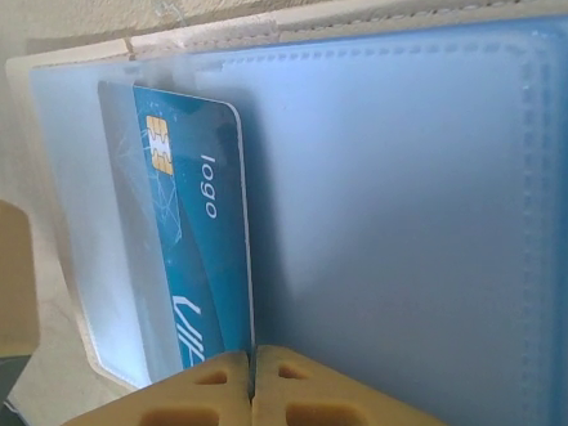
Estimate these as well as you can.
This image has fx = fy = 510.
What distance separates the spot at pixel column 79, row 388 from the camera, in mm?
223 millimeters
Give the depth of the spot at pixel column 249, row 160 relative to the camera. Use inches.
3.5 inches
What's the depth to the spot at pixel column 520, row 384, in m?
0.069 meters
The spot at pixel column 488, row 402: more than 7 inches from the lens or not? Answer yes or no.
no
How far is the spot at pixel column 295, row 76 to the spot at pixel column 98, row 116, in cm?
6.3 centimeters
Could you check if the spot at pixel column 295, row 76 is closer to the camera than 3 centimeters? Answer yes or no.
no
